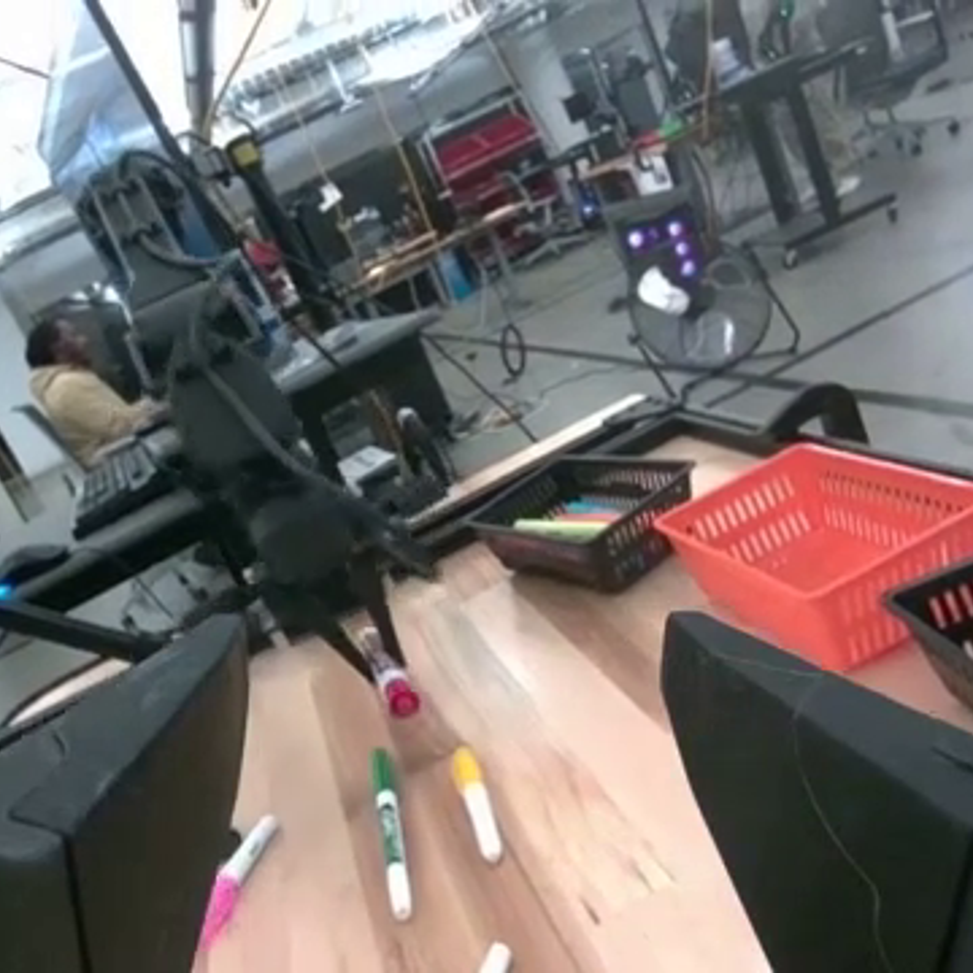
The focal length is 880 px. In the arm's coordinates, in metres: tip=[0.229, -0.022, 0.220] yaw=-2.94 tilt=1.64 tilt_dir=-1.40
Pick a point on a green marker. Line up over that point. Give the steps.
Green marker: at (382, 758)
Going straight down, the gripper lands: below the picture
Gap right in the picture ~ -0.100 m
Gap up in the picture ~ 0.366 m
Picture right, in the arm's axes = (cos(yaw), sin(yaw)) = (cos(-2.94), sin(-2.94)) = (-0.980, -0.200)
Picture up, in the arm's axes = (-sin(yaw), cos(yaw)) = (0.200, -0.980)
Move = gap right * picture right + gap up * picture up = -0.100 * (-0.980, -0.200) + 0.366 * (0.200, -0.980) = (0.171, -0.339) m
Goal = tip + move = (0.229, -0.022) + (0.171, -0.339) = (0.400, -0.361) m
Length of the move = sqrt(0.171**2 + (-0.339)**2) = 0.380 m
Lined up before moving (within 0.02 m)? 0.380 >= 0.02, so no
